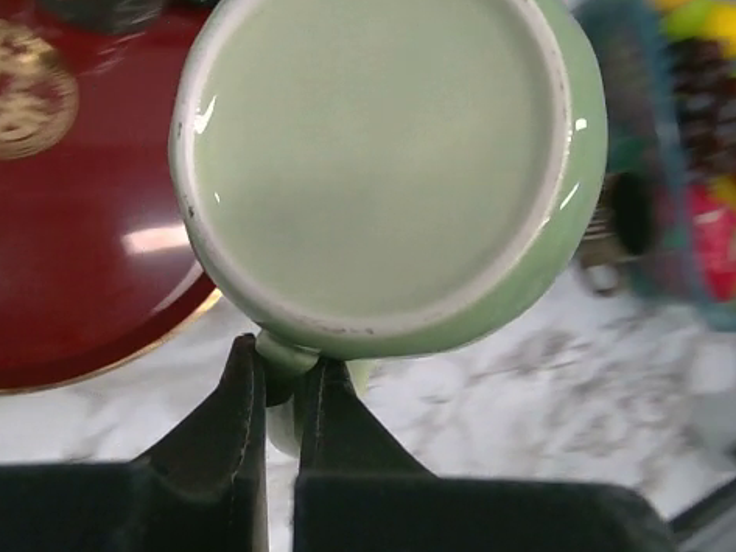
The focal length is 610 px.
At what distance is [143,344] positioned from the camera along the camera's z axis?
311 mm

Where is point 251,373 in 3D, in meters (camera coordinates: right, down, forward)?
(-0.022, 0.019, 0.114)

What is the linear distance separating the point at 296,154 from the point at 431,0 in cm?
3.2

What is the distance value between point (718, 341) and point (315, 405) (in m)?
0.779

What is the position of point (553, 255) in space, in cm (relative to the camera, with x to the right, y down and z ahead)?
(3.1, -0.3, 10.6)

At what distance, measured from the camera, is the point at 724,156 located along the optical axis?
0.598m

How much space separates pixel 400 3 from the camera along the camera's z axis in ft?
0.319

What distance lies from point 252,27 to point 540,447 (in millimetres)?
510

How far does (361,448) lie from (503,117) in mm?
57

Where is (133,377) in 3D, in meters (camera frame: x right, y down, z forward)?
(-0.132, 0.057, 0.332)

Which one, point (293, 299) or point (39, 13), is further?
point (39, 13)

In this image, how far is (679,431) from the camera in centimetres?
67.9

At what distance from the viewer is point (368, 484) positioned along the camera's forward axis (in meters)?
0.033

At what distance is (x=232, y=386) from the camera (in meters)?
0.108

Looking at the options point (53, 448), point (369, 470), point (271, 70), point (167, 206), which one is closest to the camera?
point (369, 470)

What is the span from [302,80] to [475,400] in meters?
0.429

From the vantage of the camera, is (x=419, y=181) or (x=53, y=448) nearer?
(x=419, y=181)

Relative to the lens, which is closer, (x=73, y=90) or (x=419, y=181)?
(x=419, y=181)

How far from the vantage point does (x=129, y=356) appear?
30.3cm

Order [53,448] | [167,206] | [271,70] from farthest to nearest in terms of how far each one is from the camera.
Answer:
[167,206] > [53,448] > [271,70]

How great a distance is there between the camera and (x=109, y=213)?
326 mm

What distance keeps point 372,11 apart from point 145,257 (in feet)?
0.893

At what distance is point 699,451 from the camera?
2.204 feet
